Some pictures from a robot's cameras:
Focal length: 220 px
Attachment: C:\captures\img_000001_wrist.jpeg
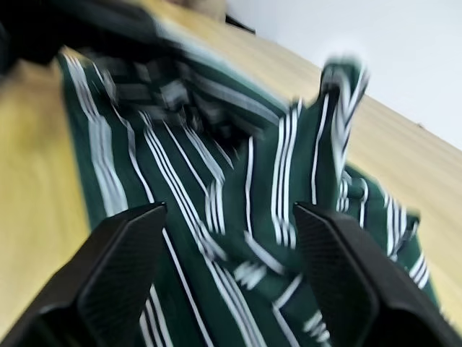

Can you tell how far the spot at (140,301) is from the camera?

7.6 cm

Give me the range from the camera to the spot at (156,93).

20.7 cm

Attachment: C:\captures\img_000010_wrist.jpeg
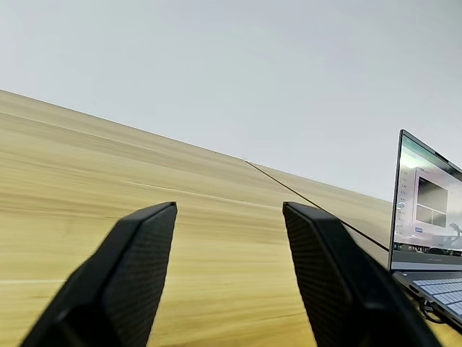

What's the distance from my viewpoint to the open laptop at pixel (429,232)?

36.2 cm

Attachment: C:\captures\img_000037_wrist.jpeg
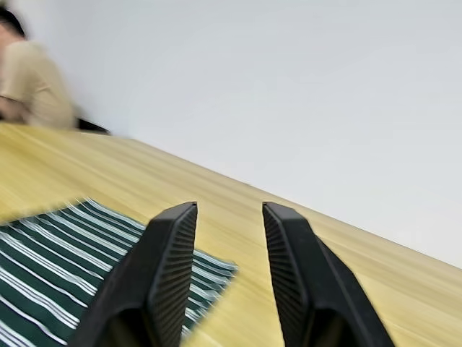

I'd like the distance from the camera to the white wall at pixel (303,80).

57.5 cm

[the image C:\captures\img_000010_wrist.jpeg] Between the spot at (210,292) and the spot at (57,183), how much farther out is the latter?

6.6 cm

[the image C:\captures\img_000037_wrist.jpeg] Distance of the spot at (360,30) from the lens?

50.3 cm

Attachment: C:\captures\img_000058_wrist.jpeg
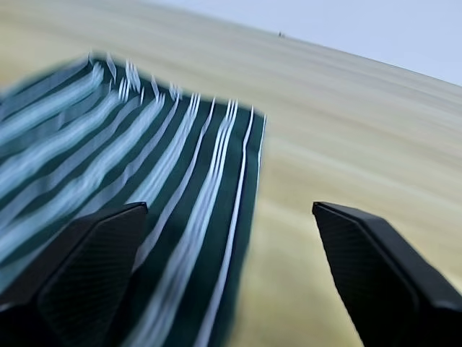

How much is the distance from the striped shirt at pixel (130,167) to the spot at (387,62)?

55.4 cm

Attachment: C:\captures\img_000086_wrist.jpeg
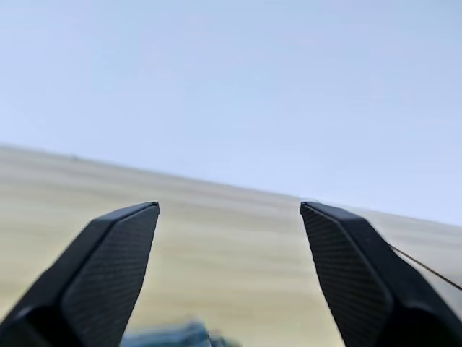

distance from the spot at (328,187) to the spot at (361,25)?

36.8 cm

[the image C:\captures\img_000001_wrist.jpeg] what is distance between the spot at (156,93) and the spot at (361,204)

22.0 cm

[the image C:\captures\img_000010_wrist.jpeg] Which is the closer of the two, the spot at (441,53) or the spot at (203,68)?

the spot at (203,68)

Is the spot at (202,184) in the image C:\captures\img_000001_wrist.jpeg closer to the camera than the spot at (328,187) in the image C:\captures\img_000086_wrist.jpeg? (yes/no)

yes

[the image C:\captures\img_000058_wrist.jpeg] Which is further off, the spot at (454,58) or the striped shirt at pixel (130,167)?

the spot at (454,58)

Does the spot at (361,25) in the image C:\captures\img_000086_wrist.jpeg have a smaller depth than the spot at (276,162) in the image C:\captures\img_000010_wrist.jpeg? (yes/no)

yes

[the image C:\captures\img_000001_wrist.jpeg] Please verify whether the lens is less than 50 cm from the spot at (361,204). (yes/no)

yes

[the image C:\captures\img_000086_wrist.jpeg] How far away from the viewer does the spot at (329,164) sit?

57.2 cm

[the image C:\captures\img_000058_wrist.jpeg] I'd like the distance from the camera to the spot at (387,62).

45.4 cm

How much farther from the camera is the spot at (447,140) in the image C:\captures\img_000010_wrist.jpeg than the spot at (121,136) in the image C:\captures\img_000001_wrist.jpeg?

63.8 cm

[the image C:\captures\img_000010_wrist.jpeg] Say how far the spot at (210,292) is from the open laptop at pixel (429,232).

39.5 cm

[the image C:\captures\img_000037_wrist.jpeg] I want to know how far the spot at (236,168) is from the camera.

71.9 cm

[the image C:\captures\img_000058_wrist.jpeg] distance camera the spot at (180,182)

15.3 cm

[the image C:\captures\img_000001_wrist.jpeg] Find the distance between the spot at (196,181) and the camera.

18.8 cm

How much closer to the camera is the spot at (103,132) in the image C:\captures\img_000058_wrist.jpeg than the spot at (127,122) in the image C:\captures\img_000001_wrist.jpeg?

4.0 cm

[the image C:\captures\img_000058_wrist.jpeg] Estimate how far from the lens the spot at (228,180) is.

16.0 cm

